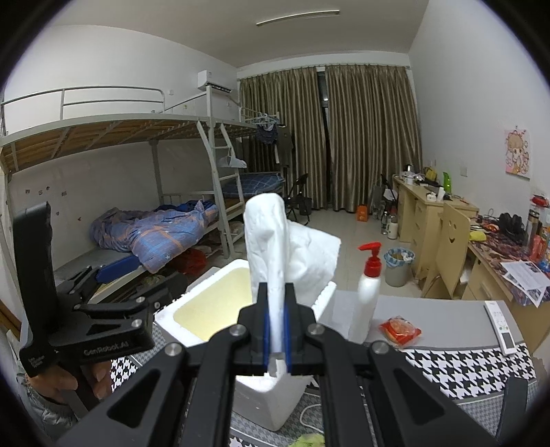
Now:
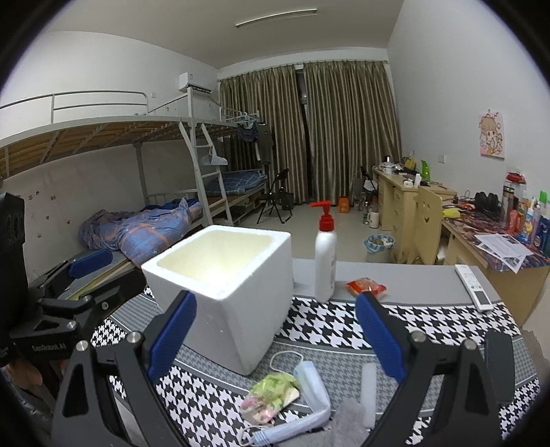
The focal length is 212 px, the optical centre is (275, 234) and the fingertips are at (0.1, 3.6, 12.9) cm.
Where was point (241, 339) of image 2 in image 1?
[275, 406]
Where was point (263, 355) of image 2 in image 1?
[293, 409]
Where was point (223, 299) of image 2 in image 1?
[267, 390]
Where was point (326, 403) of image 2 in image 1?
out of view
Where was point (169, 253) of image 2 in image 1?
[189, 300]
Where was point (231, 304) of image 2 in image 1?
[273, 391]
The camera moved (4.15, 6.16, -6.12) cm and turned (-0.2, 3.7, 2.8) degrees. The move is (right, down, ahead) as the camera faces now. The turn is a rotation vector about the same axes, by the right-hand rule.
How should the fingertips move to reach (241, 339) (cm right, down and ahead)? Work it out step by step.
In image 1: (275, 406)
Lens distortion: too large to triangulate
Depth: about 22.8 cm
Right of the camera: about -4.0 cm
Down from the camera: about 12.6 cm
Offset = (right, down, depth) - fingertips = (-4.0, 12.6, 22.8) - (0.1, 3.6, 12.9) = (-4.1, 9.0, 9.9) cm
Would the fingertips close on that exact spot? no
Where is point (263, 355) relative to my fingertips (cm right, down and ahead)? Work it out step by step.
In image 1: (293, 409)
Lens distortion: too large to triangulate
Depth: about 28.6 cm
Right of the camera: about -1.9 cm
Down from the camera: about 18.5 cm
Offset = (right, down, depth) - fingertips = (-1.9, 18.5, 28.6) - (0.1, 3.6, 12.9) = (-2.0, 14.9, 15.7) cm
Would the fingertips close on that exact spot? no
